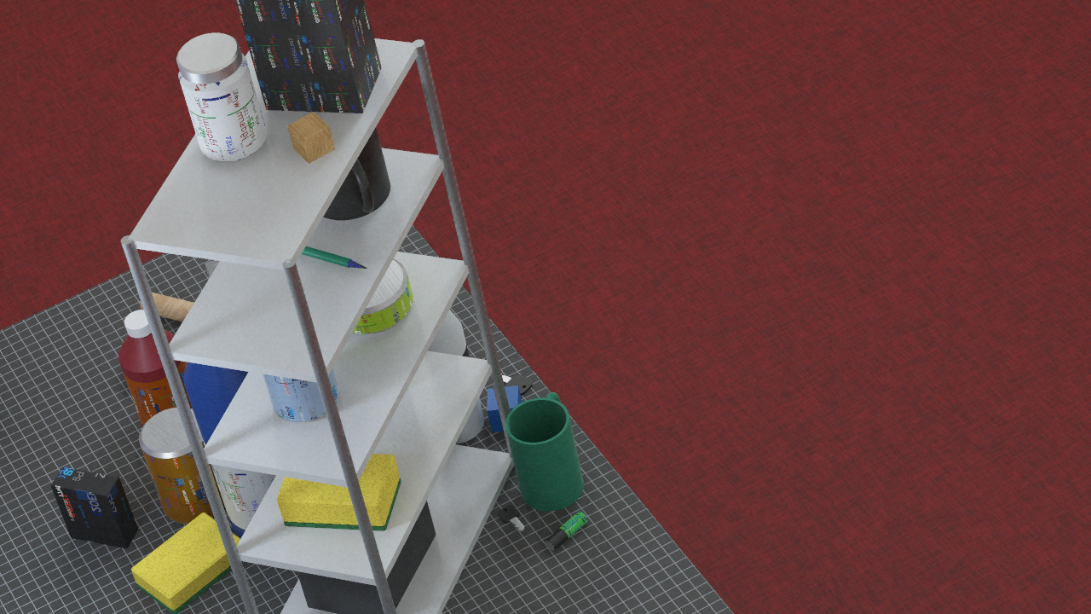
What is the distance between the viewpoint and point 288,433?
291.7 centimetres

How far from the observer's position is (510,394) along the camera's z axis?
10.750ft

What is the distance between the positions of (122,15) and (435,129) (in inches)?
88.27

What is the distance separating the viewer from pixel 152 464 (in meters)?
3.201

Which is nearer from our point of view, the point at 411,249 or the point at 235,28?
the point at 411,249

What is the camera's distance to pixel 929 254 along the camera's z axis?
4355 millimetres

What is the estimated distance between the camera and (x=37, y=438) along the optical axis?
339.0 centimetres

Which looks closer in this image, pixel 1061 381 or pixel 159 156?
pixel 1061 381

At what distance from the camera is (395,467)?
3022mm

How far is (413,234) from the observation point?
11.613ft

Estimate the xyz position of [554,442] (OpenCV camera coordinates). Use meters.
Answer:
(0.009, 0.138, 3.126)

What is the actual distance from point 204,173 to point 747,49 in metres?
2.092

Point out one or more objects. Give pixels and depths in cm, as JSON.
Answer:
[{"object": "jar", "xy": [221, 97], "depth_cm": 272.2}, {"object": "can", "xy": [174, 467], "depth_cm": 319.2}]

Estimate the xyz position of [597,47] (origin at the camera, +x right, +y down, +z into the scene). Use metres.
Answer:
(0.081, -0.408, 4.812)

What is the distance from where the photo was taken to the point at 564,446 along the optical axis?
314.0 cm

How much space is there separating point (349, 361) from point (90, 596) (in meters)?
0.443

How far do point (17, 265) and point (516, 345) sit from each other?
825 millimetres

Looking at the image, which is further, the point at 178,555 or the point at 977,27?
the point at 977,27
